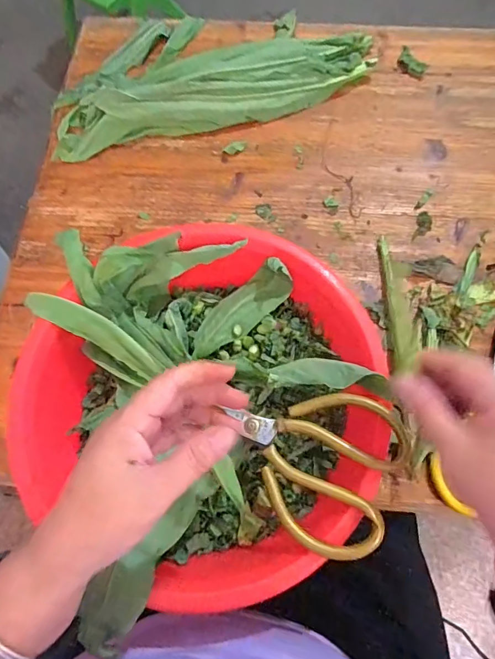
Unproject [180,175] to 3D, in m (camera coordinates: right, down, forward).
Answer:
(-0.083, -0.191, 0.524)

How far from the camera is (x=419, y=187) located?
0.516 metres

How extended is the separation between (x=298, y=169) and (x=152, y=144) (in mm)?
189

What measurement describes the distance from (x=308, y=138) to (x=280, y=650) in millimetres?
538

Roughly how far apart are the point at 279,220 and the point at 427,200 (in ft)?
0.596

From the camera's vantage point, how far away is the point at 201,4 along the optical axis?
1442 millimetres

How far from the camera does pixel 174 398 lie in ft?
0.825

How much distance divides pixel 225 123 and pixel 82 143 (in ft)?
0.600

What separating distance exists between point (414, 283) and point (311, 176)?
181 millimetres

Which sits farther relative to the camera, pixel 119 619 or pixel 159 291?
pixel 159 291

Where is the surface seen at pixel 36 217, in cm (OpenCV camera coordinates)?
(-24.8, -13.3, 49.7)

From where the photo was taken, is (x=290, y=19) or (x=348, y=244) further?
(x=290, y=19)

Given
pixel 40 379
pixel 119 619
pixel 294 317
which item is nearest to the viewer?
pixel 119 619

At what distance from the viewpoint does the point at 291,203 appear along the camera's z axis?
20.08 inches

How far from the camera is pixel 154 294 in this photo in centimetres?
41.2

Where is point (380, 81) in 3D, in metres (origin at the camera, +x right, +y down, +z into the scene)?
(0.178, -0.332, 0.564)

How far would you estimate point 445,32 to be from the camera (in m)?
0.599

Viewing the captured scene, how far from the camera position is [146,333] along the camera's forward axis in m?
0.381

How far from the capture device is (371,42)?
565 millimetres

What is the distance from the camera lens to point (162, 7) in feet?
3.371

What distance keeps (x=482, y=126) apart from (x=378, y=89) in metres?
0.141

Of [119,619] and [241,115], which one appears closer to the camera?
[119,619]

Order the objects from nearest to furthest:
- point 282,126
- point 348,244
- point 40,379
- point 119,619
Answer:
point 119,619 < point 40,379 < point 348,244 < point 282,126
